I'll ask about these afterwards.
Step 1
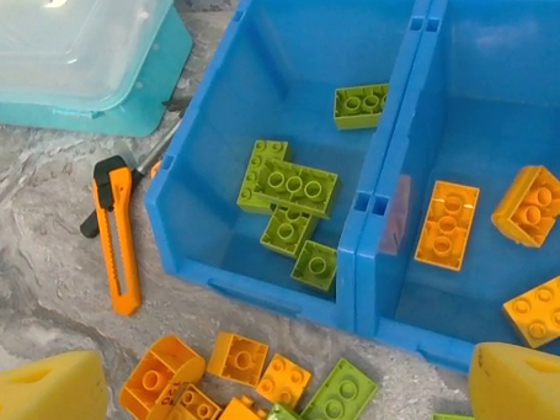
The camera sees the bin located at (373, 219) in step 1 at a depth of 27.4 cm.
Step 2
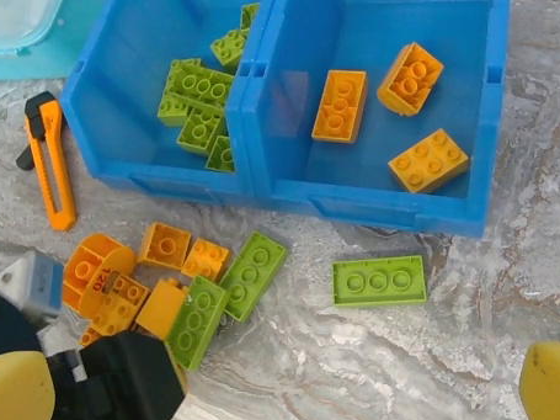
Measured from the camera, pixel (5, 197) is 49.3 cm away.
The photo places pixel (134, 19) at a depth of 40.7 cm.
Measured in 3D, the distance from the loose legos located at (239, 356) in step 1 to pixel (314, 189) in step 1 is 14.0 cm.
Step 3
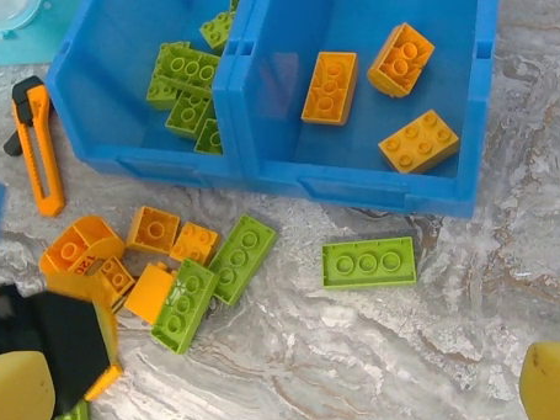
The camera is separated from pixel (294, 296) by 35.5 cm.
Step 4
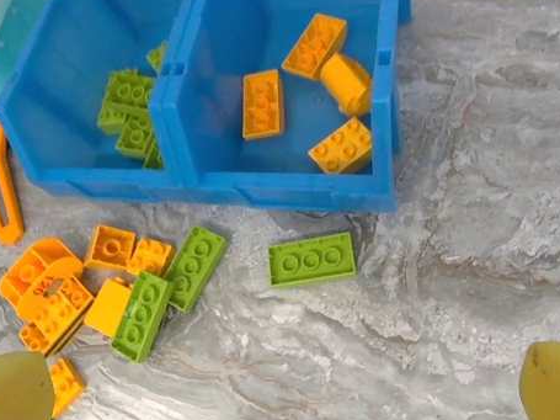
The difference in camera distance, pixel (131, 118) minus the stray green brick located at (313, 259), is 8.6 cm.
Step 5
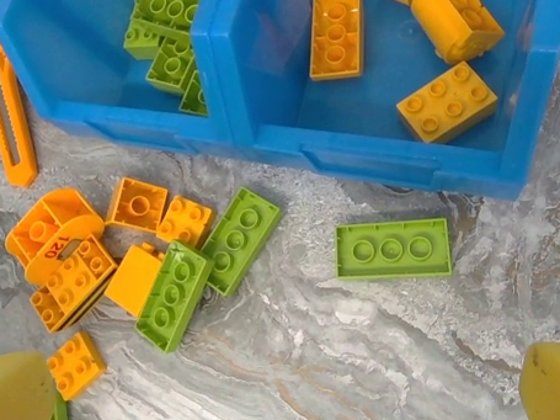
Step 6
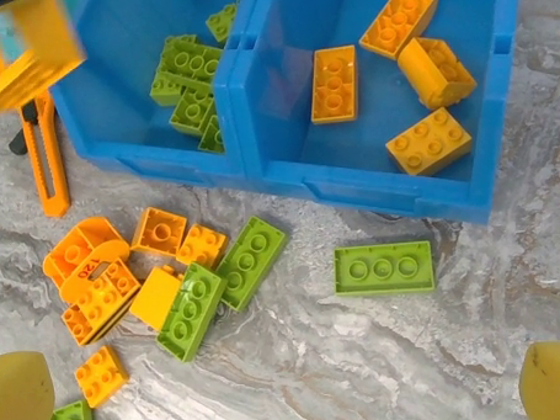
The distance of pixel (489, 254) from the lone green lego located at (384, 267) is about 6.7 cm.
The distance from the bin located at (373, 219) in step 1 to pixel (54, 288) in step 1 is 33.8 cm.
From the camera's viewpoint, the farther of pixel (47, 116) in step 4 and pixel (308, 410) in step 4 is pixel (47, 116) in step 4.
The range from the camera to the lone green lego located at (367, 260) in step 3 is 33.8 cm.
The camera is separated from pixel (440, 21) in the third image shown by 39.7 cm.
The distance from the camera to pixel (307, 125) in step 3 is 39.7 cm.
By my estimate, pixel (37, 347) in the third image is 21.3 cm from the camera.
